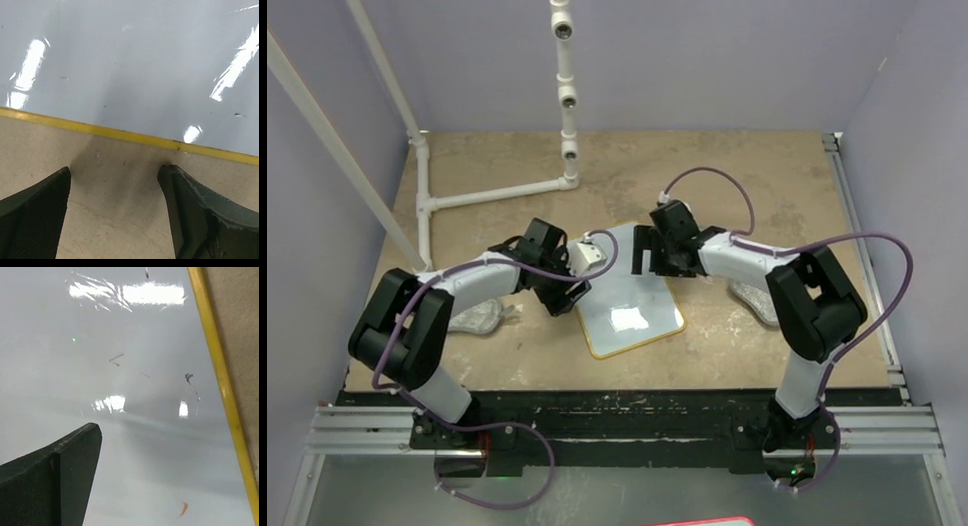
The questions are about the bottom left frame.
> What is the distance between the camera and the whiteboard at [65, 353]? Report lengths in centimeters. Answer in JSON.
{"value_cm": 17.5}
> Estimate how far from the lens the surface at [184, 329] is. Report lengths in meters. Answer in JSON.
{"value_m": 0.141}
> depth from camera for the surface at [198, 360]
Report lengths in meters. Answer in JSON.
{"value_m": 0.143}
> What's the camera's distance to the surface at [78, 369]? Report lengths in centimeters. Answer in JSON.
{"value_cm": 17.5}
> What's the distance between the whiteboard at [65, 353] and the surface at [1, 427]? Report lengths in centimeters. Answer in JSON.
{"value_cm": 8.2}
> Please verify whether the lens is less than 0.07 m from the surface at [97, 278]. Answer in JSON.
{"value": false}
